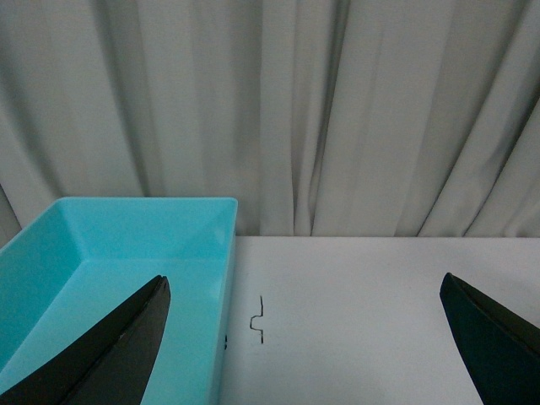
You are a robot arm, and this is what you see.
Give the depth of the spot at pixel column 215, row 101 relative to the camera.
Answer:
Roughly 43 cm from the viewpoint.
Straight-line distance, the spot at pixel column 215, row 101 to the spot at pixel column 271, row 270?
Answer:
Estimated: 24 cm.
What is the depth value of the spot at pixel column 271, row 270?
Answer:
I'd estimate 48 cm.
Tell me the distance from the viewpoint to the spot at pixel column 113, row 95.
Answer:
I'd say 41 cm.
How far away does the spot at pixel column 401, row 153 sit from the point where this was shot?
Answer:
That's 45 cm.
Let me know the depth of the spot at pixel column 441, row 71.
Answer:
The depth is 41 cm.
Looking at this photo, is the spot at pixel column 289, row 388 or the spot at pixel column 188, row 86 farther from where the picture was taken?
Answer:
The spot at pixel column 188, row 86 lies farther out.
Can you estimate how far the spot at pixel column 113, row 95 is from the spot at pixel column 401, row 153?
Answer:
About 38 cm, straight-line.
